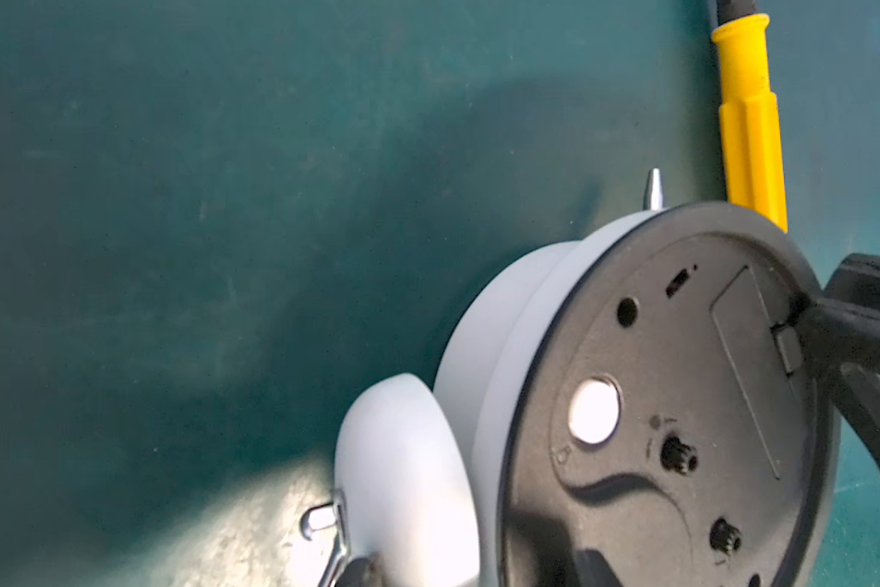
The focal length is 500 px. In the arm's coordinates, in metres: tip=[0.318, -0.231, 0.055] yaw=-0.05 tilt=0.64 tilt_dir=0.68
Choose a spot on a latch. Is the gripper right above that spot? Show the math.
Latch: pixel (784, 349)
Where the gripper would land: (480, 556)
Offset right in the picture ~ 0.091 m
Offset up in the picture ~ 0.028 m
Picture right, in the arm's axes = (cos(yaw), sin(yaw)) = (cos(-0.05), sin(-0.05)) = (0.999, -0.050)
Picture up, in the arm's axes = (-sin(yaw), cos(yaw)) = (0.050, 0.999)
Move = offset right * picture right + offset up * picture up = 0.091 * (0.999, -0.050) + 0.028 * (0.050, 0.999) = (0.092, 0.023) m
New position = tip + move = (0.318, -0.231) + (0.092, 0.023) = (0.410, -0.208) m
Length of the move = sqrt(0.092**2 + 0.023**2) = 0.095 m
Lined up (within 0.02 m)? 0.095 >= 0.02, so no
